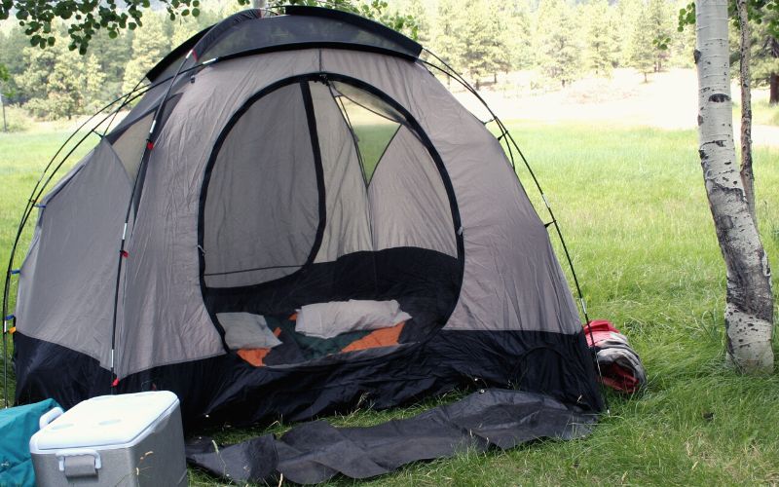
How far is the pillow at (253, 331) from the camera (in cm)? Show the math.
Edge pixels: (225, 342), (280, 340)
Physical size ~ 34.0 cm
Apparent size = sqrt((280 - 225)**2 + (342 - 340)**2) = 55 px
Focal length ~ 680 px
Distance from the camera = focal length * physical size / apparent size = 680 * 34.0 / 55 = 420.4 cm
